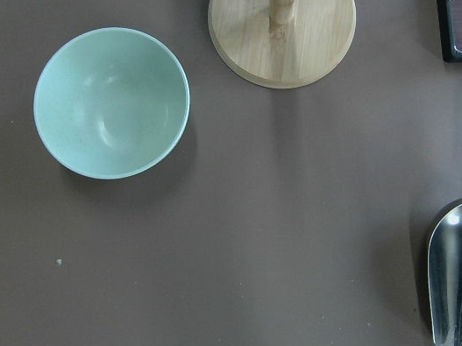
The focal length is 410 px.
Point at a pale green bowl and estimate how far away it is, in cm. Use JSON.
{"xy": [113, 102], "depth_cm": 39.4}
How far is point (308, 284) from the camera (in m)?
0.386
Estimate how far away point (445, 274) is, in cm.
36.5
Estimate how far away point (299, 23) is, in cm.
40.6
